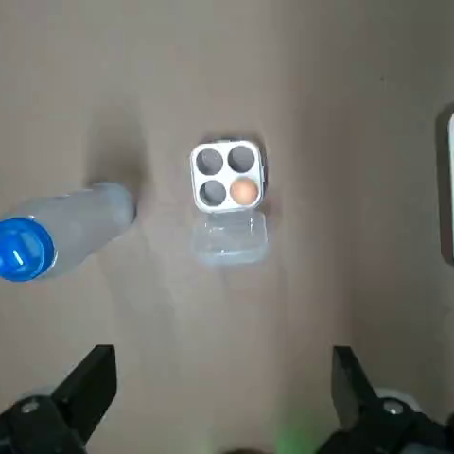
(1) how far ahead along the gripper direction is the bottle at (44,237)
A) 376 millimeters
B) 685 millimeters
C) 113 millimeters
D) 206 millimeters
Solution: D
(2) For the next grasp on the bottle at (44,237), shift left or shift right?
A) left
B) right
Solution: A
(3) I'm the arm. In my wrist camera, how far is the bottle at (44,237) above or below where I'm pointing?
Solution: up: 19 millimeters
